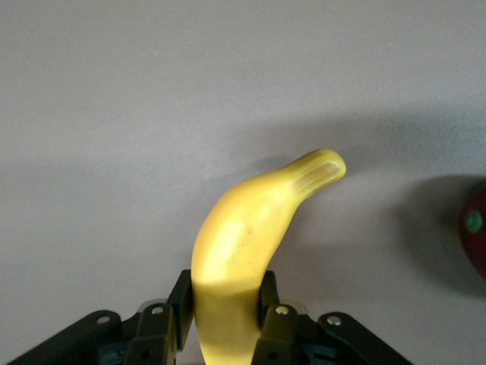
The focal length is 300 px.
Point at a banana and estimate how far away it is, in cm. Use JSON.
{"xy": [241, 232], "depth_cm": 13.3}
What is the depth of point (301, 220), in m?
0.18
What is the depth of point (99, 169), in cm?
19.8
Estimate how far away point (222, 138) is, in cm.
18.0
